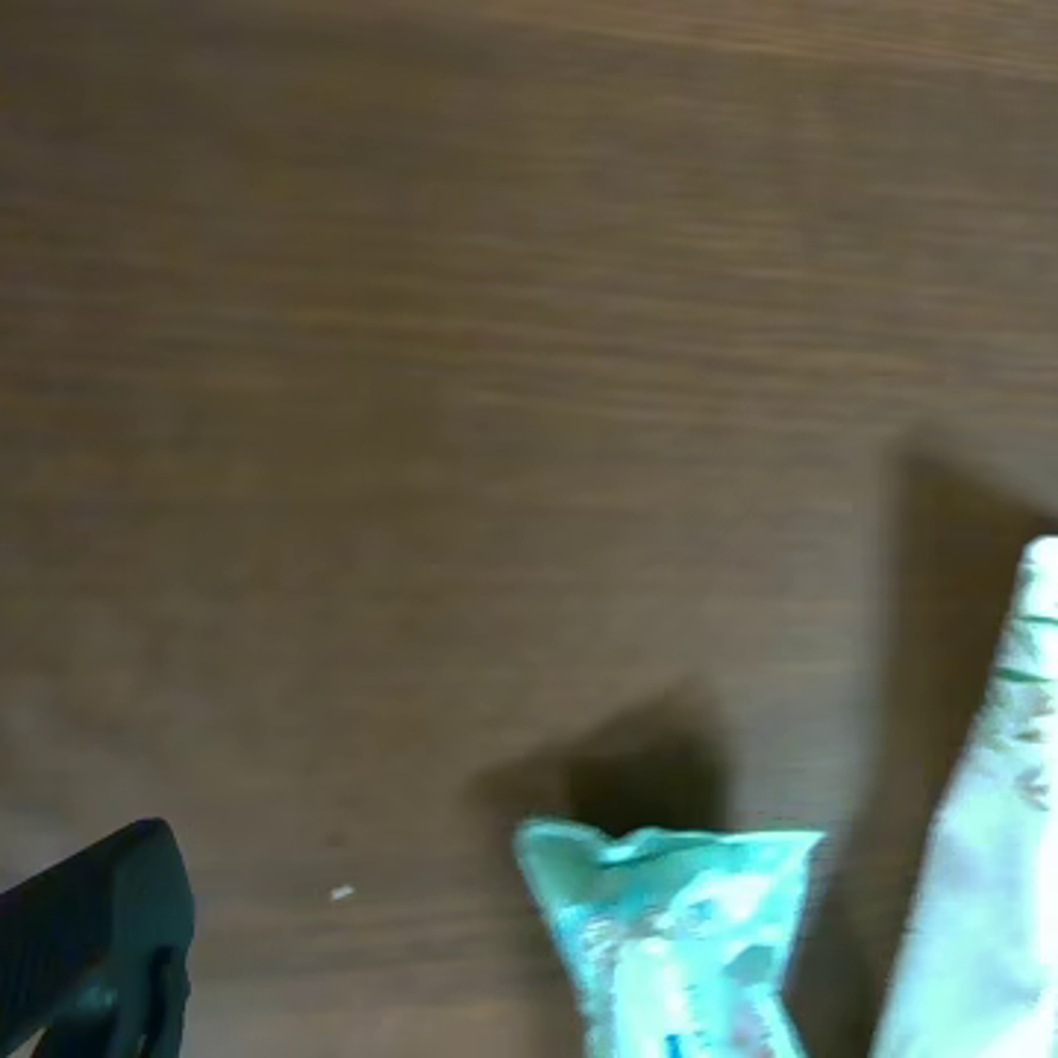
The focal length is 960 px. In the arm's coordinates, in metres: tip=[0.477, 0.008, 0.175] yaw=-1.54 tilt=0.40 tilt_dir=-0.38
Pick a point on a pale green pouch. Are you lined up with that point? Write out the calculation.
Pale green pouch: pixel (668, 900)
Where the gripper would land: (558, 588)
Offset right in the picture ≈ 0.028 m
Offset up in the picture ≈ -0.079 m
Picture right, in the arm's axes = (cos(yaw), sin(yaw)) = (cos(-1.54), sin(-1.54)) = (0.031, -1.000)
Picture up, in the arm's axes = (-sin(yaw), cos(yaw)) = (1.000, 0.031)
Move = offset right · picture right + offset up · picture up = 0.028 · (0.031, -1.000) + (-0.079) · (1.000, 0.031) = (-0.078, -0.030) m
Target = tip + move = (0.477, 0.008) + (-0.078, -0.030) = (0.399, -0.022) m
Length of the move = √((-0.078)² + (-0.030)²) = 0.084 m
Lined up (within 0.02 m)? 0.084 ≥ 0.02, so no
